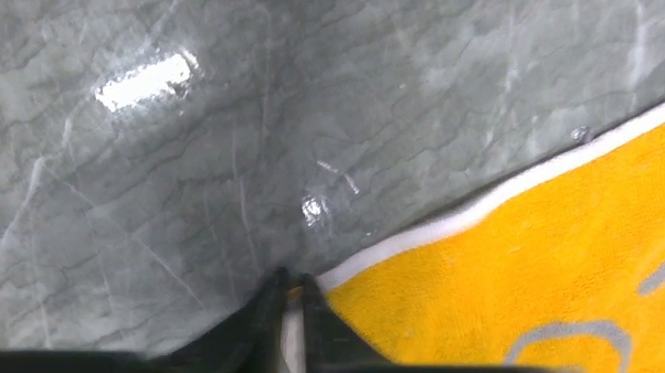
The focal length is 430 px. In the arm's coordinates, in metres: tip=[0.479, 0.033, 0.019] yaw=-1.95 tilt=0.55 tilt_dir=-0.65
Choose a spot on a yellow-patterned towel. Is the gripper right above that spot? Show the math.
Yellow-patterned towel: pixel (544, 274)
Going straight down, the gripper lands at: (291, 277)
Error right in the picture ≈ 0.099 m
Error up in the picture ≈ -0.005 m
Picture right, in the arm's axes = (cos(yaw), sin(yaw)) = (cos(-1.95), sin(-1.95)) = (-0.370, -0.929)
Picture up, in the arm's axes = (-sin(yaw), cos(yaw)) = (0.929, -0.370)
Move = error right × picture right + error up × picture up = 0.099 × (-0.370, -0.929) + (-0.005) × (0.929, -0.370) = (-0.041, -0.090) m
New position = tip + move = (0.479, 0.033) + (-0.041, -0.090) = (0.438, -0.057) m
Distance to move = √((-0.041)² + (-0.090)²) = 0.099 m
Lined up (within 0.02 m)? 0.099 ≥ 0.02, so no
